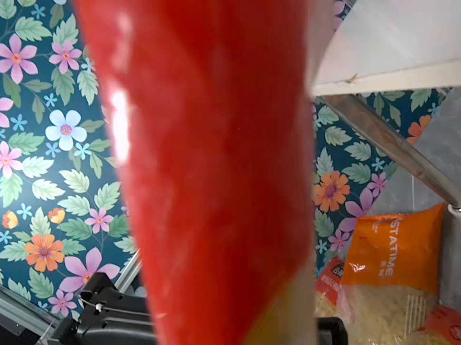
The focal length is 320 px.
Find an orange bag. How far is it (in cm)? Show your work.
Pixel: (389, 283)
Opposite edges: (341, 285), (437, 291)
Span in pixels = sqrt((437 - 341)**2 + (291 - 285)**2) = 96 px
Physical span ~ 16.3 cm
Depth = focal length * physical span / span in pixels = 320 * 16.3 / 96 = 54.3 cm
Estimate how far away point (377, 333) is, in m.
0.493
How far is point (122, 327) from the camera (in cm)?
36.8
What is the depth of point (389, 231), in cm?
57.3
